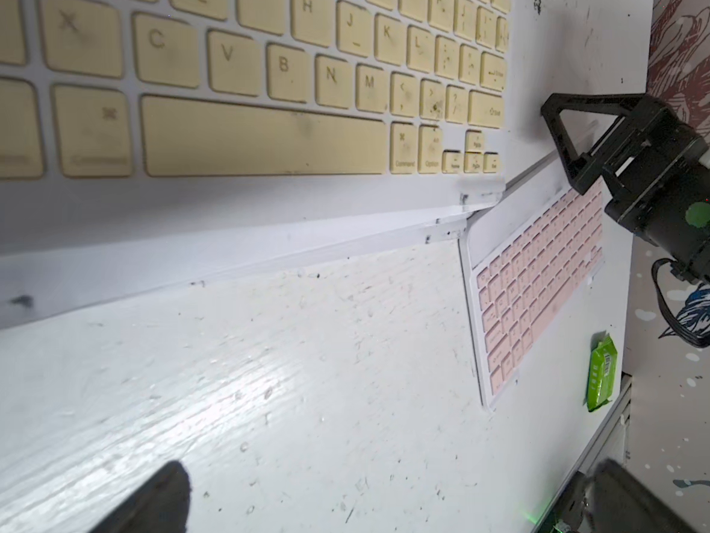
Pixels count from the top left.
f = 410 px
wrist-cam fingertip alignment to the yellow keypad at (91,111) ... 6.9 centimeters left / 7.2 centimeters up
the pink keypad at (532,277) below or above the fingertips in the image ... above
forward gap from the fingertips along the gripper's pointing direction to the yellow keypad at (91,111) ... 3.5 centimeters
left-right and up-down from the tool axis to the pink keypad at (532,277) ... 12.4 centimeters right / 8.8 centimeters down
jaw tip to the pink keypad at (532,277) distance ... 28.1 centimeters
